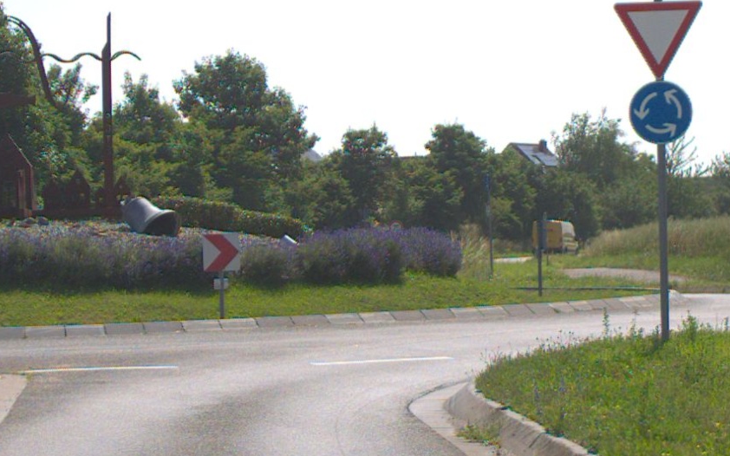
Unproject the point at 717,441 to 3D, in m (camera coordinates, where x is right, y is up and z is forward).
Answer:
(1.96, -1.18, 16.52)

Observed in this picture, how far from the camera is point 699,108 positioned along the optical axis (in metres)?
28.3

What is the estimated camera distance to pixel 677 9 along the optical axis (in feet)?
93.1

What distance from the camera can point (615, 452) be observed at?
16852 mm

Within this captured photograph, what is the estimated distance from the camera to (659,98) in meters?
28.0

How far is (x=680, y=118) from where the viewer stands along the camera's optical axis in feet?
93.0

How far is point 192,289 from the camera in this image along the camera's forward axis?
42.4 m

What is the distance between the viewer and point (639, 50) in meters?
28.4

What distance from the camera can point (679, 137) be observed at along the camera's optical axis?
2837cm

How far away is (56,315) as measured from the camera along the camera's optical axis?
135 ft
